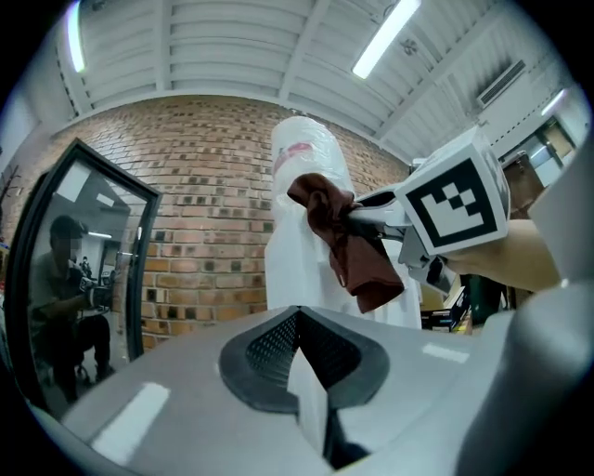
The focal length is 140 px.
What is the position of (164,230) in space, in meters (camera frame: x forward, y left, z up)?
(0.463, 0.551, 0.028)

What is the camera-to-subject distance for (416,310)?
0.782ft

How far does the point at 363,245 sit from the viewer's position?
6.99 inches

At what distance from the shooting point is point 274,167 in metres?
0.448

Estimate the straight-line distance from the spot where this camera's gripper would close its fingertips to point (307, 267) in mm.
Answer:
74

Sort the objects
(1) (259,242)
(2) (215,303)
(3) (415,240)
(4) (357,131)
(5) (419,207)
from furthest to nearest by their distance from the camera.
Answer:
(4) (357,131) → (1) (259,242) → (2) (215,303) → (3) (415,240) → (5) (419,207)

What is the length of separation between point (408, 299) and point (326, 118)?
1.989 metres

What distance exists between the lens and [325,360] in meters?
0.071

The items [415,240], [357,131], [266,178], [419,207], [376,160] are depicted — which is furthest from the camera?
[357,131]

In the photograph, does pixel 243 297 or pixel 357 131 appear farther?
pixel 357 131

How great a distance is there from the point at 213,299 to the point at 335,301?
0.462 meters

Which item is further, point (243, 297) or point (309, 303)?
point (243, 297)

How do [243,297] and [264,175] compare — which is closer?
[243,297]

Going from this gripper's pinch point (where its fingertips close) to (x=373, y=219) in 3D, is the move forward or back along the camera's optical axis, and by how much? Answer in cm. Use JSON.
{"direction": "forward", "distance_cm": 3.3}

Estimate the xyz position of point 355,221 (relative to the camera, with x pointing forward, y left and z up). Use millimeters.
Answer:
(167, -76, 19)

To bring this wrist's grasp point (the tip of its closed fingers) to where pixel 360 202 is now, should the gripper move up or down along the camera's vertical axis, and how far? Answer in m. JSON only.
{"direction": "up", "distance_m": 0.106}

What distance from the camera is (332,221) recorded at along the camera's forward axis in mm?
183

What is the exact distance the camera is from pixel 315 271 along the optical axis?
0.605 feet

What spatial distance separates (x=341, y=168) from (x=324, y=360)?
0.409m

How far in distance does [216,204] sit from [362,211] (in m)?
0.623

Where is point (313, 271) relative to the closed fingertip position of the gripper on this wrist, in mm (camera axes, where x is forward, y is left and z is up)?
(73, -16, 6)

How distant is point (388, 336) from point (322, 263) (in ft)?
0.449

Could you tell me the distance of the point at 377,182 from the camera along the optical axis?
47.45 inches

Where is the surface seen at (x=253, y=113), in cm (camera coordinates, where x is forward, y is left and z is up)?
(95.4, 36.0, 106.3)

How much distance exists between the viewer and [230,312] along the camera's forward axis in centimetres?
45.8

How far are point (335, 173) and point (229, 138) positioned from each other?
84.0 centimetres

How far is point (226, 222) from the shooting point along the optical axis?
0.575 m
